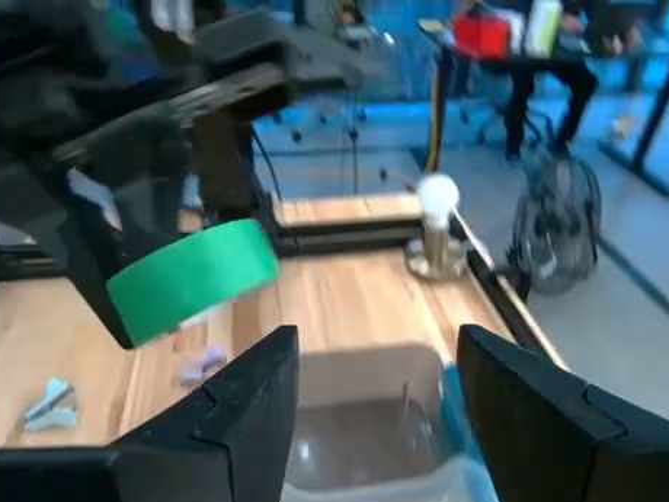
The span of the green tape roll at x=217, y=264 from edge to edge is 25 mm.
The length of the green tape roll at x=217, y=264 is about 60 mm.
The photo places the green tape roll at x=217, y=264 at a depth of 165 mm.
